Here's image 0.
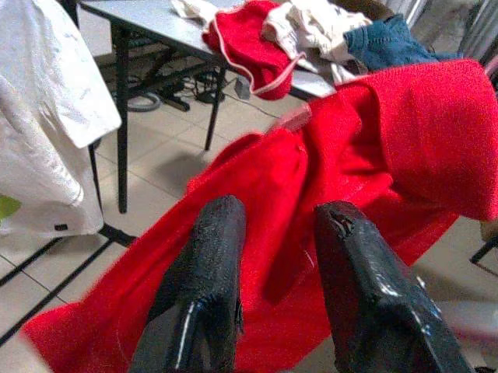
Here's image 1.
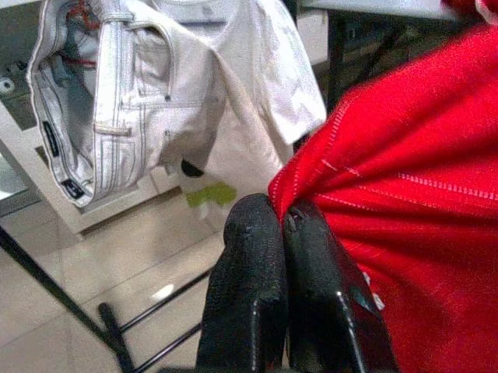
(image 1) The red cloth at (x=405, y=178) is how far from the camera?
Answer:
Close to 9.1cm.
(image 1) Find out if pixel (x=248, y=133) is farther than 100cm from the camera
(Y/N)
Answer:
N
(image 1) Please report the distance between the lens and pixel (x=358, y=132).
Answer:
Roughly 8.5cm from the viewpoint.
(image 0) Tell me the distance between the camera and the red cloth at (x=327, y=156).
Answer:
Looks like 10.8cm.
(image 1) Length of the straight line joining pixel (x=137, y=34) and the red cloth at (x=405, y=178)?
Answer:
Roughly 47.3cm in a straight line.
